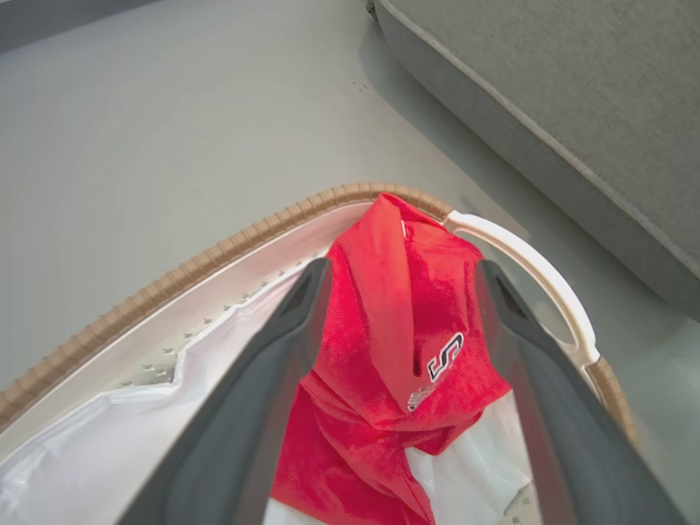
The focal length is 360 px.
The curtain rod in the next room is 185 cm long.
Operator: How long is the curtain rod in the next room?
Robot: 185 cm
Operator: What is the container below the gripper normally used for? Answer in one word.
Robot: Storage
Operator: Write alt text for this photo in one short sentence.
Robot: A gripper reaches over a piece of red fabric in a white-lined basket.
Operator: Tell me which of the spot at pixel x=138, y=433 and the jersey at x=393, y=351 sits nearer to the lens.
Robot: The jersey at x=393, y=351.
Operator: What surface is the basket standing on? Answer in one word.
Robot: Floor
